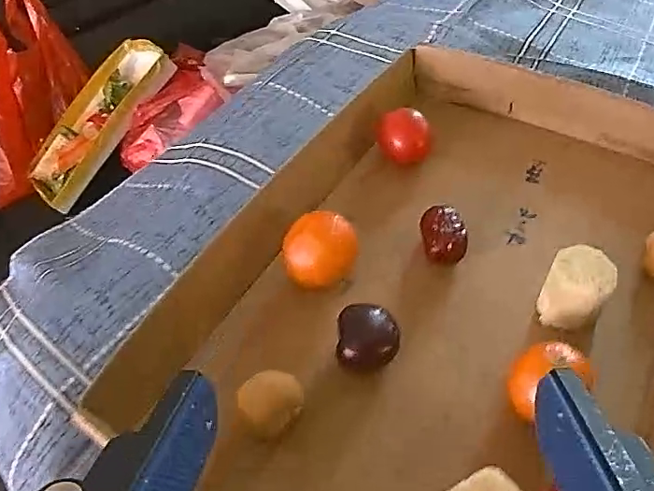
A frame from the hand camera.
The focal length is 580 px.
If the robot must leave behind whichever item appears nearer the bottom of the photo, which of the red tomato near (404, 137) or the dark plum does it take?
the red tomato

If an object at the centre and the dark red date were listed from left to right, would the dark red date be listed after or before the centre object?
after

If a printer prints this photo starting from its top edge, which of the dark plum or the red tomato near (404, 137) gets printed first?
the red tomato

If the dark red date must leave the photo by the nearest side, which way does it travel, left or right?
right

